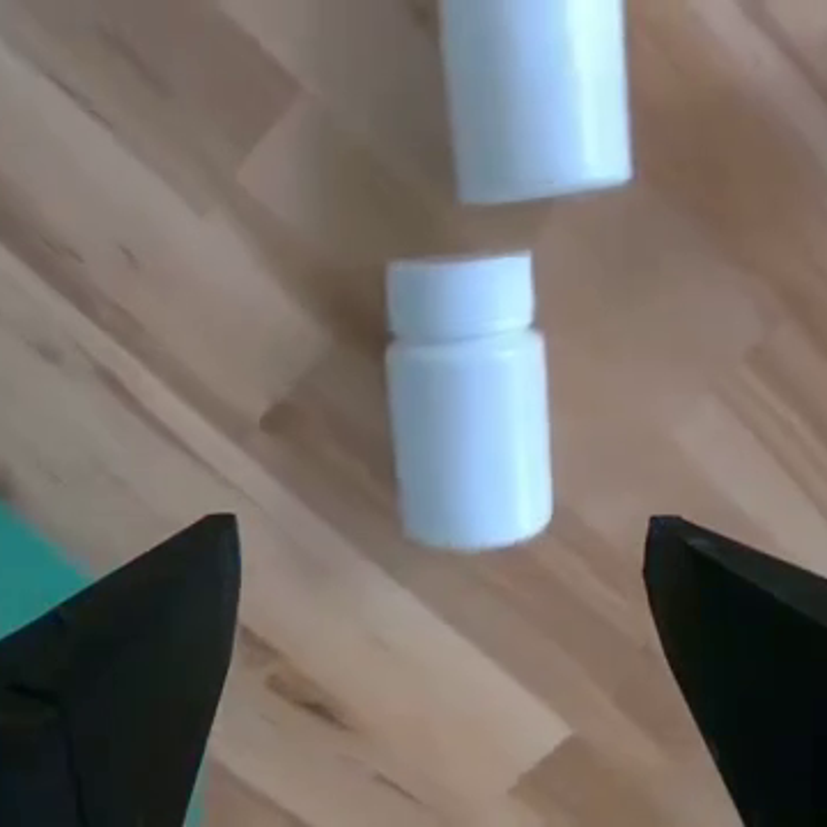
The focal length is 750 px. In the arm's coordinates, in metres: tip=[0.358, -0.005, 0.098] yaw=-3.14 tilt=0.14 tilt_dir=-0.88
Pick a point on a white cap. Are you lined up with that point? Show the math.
White cap: pixel (458, 297)
Going straight down, the gripper lands at: (455, 420)
Gap right in the image ≈ -0.001 m
Gap up in the image ≈ 0.028 m
Image right, in the arm's axes = (cos(yaw), sin(yaw)) = (cos(-3.14), sin(-3.14)) = (-1.000, -0.002)
Image up, in the arm's axes = (-sin(yaw), cos(yaw)) = (0.002, -1.000)
Move = gap right · image right + gap up · image up = -0.001 · (-1.000, -0.002) + 0.028 · (0.002, -1.000) = (0.001, -0.028) m
Goal = tip + move = (0.358, -0.005) + (0.001, -0.028) = (0.359, -0.033) m
Distance to move = √(0.001² + (-0.028)²) = 0.028 m
Lined up (within 0.02 m)? 0.028 ≥ 0.02, so no
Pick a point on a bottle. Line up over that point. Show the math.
Bottle: pixel (465, 359)
Going straight down, the gripper lands at: (455, 420)
Gap right in the image ≈ 0.001 m
Gap up in the image ≈ 0.014 m
Image right, in the arm's axes = (cos(yaw), sin(yaw)) = (cos(-3.14), sin(-3.14)) = (-1.000, -0.002)
Image up, in the arm's axes = (-sin(yaw), cos(yaw)) = (0.002, -1.000)
Move = gap right · image right + gap up · image up = 0.001 · (-1.000, -0.002) + 0.014 · (0.002, -1.000) = (-0.001, -0.014) m
Goal = tip + move = (0.358, -0.005) + (-0.001, -0.014) = (0.357, -0.019) m
Distance to move = √((-0.001)² + (-0.014)²) = 0.014 m
Lined up before moving (within 0.02 m)? 0.014 < 0.02, so yes
